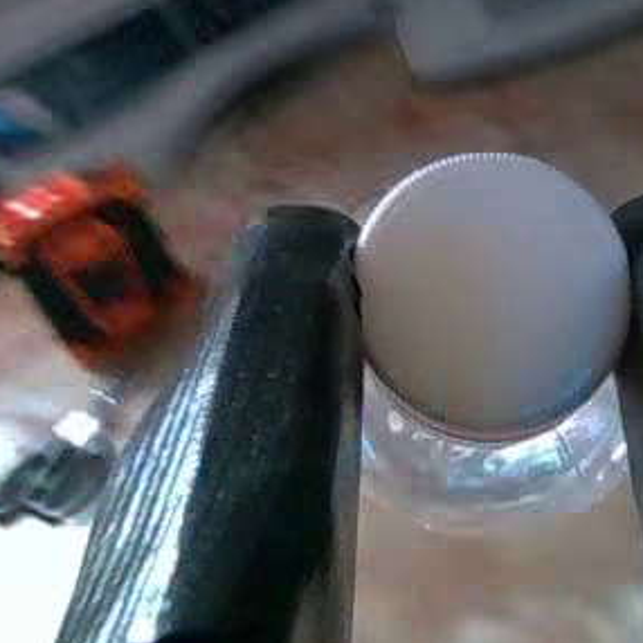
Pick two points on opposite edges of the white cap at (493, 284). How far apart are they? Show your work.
True size ≈ 2.9 cm
Edges: (477, 153), (513, 437)
Size in pixels = sqrt((513 - 477)^2 + (437 - 153)^2) = 286 px
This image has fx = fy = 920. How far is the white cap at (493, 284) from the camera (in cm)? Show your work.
Distance from the camera = focal length * true size / size in pixels = 920 * 2.9 / 286 = 9.3 cm
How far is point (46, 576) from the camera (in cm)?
37.3
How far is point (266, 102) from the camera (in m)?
0.784
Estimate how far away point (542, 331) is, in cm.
8.8
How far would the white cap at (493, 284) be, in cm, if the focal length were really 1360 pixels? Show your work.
Distance from the camera = focal length * true size / size in pixels = 1360 * 2.9 / 286 = 13.8 cm
